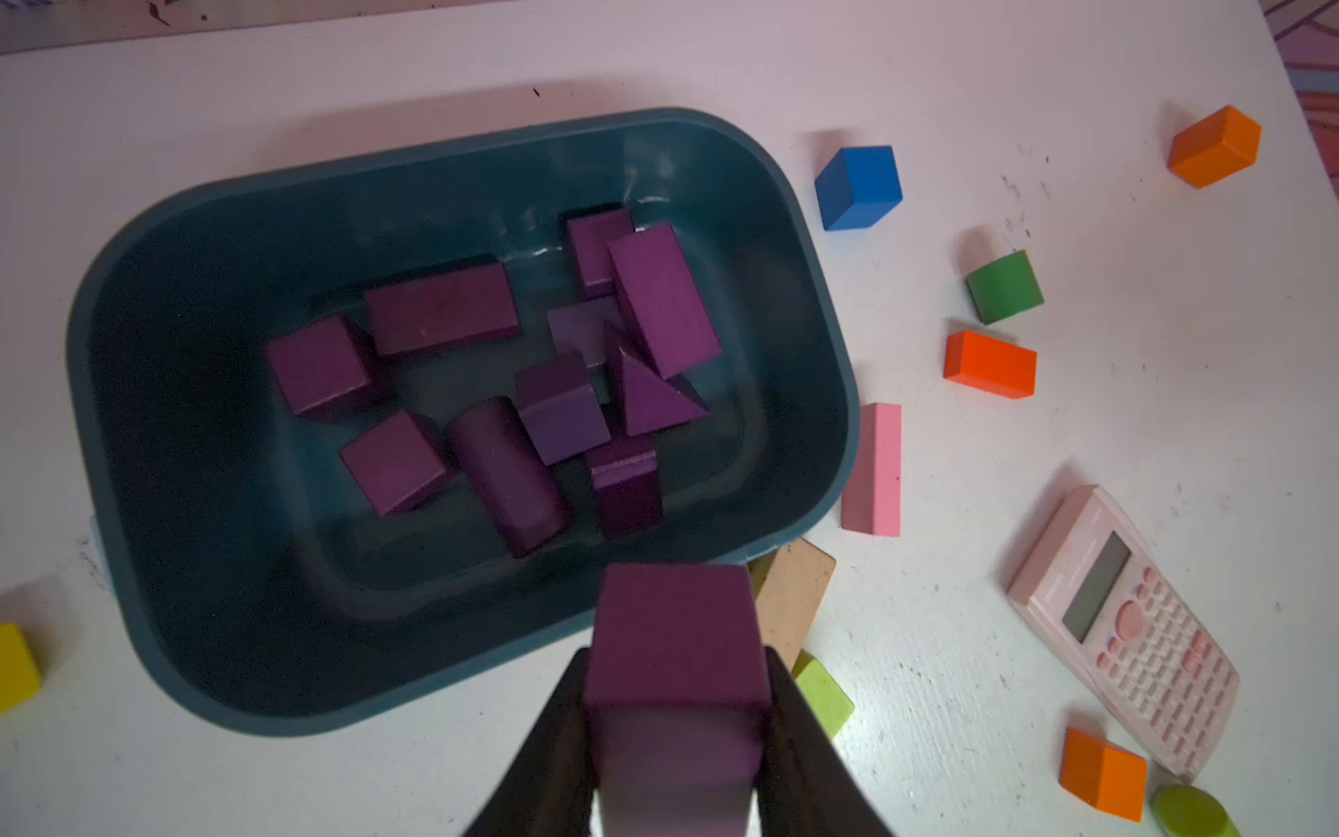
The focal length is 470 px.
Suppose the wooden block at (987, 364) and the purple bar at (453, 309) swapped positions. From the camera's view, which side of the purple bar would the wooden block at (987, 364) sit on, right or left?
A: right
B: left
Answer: B: left
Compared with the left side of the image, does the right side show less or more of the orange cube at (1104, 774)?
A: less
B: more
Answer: B: more
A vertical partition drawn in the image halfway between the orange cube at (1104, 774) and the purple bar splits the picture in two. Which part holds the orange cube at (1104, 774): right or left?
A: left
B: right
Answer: B: right
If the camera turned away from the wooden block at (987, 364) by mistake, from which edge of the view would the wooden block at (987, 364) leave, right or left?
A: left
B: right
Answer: B: right
